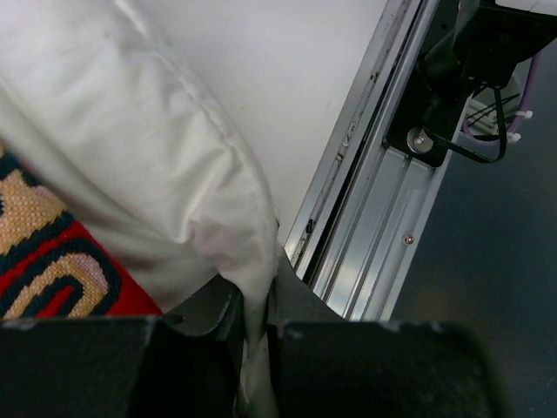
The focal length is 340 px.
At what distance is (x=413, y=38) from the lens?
0.382 m

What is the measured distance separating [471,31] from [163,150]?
0.851ft

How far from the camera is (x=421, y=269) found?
1.192ft

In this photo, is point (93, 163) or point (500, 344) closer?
point (93, 163)

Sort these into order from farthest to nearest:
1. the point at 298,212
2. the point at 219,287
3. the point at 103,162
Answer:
the point at 298,212, the point at 103,162, the point at 219,287

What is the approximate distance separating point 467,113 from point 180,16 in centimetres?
30.8

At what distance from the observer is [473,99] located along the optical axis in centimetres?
36.1

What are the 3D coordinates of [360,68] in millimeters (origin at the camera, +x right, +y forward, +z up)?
(91, 367, 154)

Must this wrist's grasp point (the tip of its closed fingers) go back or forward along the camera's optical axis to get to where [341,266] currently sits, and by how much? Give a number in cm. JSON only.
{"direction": "forward", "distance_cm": 20.2}

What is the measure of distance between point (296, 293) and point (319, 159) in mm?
273

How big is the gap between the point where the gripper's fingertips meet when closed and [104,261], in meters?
0.070

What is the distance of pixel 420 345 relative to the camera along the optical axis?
33mm

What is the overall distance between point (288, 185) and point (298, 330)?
1.024 ft

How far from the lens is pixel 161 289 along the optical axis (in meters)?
0.159

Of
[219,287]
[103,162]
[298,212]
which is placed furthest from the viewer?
[298,212]

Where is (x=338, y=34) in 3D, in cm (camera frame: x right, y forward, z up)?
(6.6, 36.1, 18.7)

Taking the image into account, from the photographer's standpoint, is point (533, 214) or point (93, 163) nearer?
point (93, 163)

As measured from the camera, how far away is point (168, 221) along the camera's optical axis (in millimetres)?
149

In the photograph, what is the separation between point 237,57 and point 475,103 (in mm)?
253

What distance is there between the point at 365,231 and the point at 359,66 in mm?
174

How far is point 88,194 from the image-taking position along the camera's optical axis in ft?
0.528

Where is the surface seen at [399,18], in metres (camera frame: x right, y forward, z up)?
(0.142, 0.394, 0.223)

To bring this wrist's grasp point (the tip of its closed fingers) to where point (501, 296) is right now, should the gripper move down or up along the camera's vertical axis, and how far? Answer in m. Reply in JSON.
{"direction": "down", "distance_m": 0.075}

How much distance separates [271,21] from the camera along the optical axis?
0.348 metres

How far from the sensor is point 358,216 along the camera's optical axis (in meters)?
0.359

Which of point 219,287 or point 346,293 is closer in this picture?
point 219,287

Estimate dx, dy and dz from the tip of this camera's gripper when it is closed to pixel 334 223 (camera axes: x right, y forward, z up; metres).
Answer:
(0.066, 0.211, 0.006)
